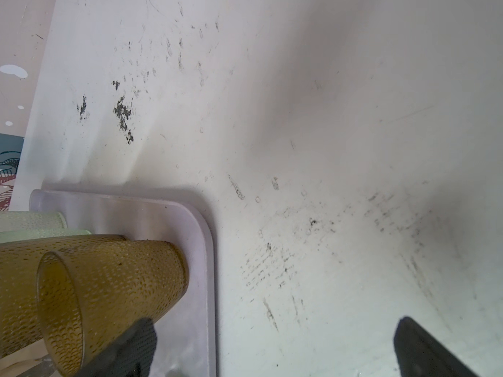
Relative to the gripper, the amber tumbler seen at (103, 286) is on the left.
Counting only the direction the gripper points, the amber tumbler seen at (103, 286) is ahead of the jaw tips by 42 mm.
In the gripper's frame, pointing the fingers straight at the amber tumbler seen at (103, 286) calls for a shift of 98 mm to the left and 23 mm down.
